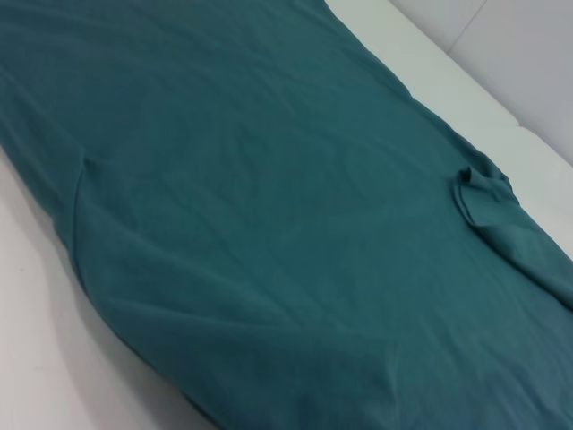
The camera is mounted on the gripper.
From where the camera sits, does the shirt located at (268, 206) lie nearer than the point at (467, 167)? (yes/no)

yes

From where the camera sits, does the point at (460, 51) lie nearer than the point at (241, 172)? (yes/no)

no

From where the camera sits, does the point at (403, 94) lie nearer than the point at (499, 114)? (yes/no)

yes

From where the camera sits, does the point at (207, 40) lie nearer than the point at (135, 176)? (yes/no)

no

